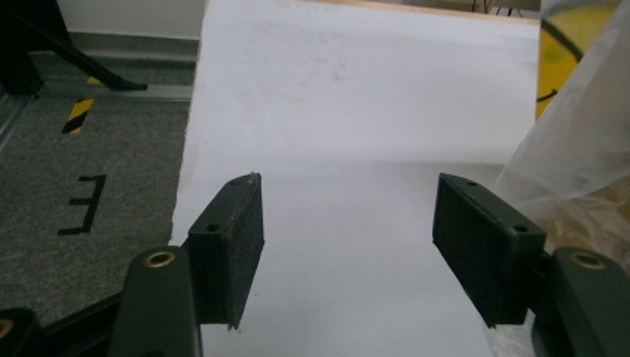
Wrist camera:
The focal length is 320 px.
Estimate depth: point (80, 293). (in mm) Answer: 721 millimetres
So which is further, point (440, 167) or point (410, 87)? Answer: Point (410, 87)
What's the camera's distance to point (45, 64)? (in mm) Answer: 1221 millimetres
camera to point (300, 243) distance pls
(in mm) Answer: 174 millimetres
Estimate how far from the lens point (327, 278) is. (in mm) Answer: 163 millimetres
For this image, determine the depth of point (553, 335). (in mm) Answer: 62 millimetres
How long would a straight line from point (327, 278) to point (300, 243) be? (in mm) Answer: 24 millimetres
